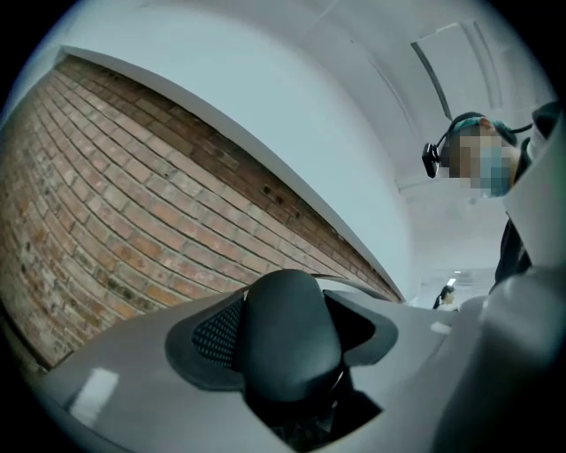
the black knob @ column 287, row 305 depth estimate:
8.8 cm
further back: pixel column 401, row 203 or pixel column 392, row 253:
pixel column 401, row 203
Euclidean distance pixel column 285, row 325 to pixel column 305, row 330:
1.3 cm
